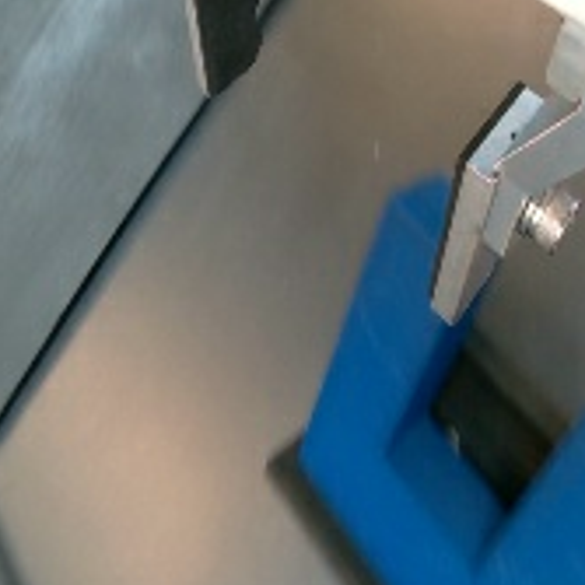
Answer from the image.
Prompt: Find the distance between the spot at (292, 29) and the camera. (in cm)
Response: Roughly 30.6 cm from the viewpoint.

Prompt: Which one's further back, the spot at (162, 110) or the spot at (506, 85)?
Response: The spot at (162, 110) is more distant.

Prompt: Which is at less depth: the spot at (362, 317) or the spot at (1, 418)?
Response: That's the spot at (362, 317).

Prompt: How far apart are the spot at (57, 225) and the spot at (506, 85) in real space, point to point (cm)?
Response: Close to 24.3 cm.

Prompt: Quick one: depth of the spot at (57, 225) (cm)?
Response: The depth is 30.6 cm.

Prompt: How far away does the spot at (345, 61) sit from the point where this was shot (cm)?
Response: It's roughly 29.0 cm from the lens.

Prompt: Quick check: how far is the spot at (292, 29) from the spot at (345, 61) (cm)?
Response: About 3.7 cm apart.

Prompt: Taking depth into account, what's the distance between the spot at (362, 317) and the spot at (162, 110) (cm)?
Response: About 17.7 cm apart.

